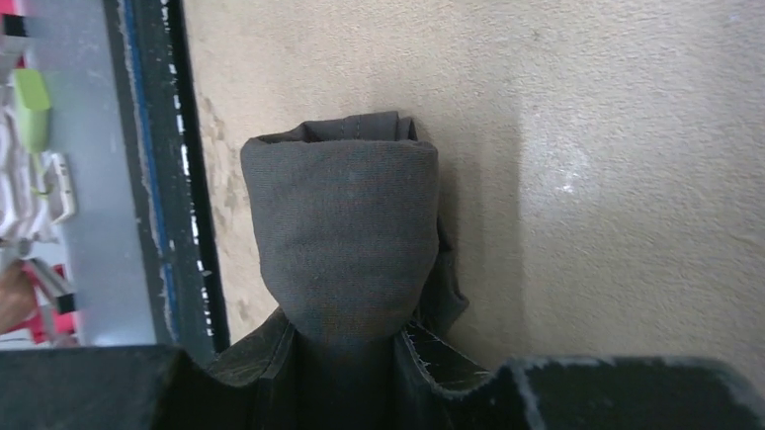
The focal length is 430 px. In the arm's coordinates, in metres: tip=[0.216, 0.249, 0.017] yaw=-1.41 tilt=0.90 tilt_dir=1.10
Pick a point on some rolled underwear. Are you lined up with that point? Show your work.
Rolled underwear: at (342, 232)
Going straight down, the gripper lands at: (381, 286)
Error right in the picture ≈ 0.024 m (measured parallel to the ground, though from here the point appears left of the landing spot)
Error up in the picture ≈ 0.038 m
Picture right, in the arm's axes = (cos(yaw), sin(yaw)) = (cos(-1.41), sin(-1.41)) = (0.160, -0.987)
Picture up, in the arm's axes = (-sin(yaw), cos(yaw)) = (0.987, 0.160)
Move = error right × picture right + error up × picture up = 0.024 × (0.160, -0.987) + 0.038 × (0.987, 0.160) = (0.041, -0.018) m
New position = tip + move = (0.216, 0.249) + (0.041, -0.018) = (0.257, 0.231) m
Distance to move = √(0.041² + (-0.018)²) = 0.045 m
Lined up (within 0.02 m)? 0.045 ≥ 0.02, so no
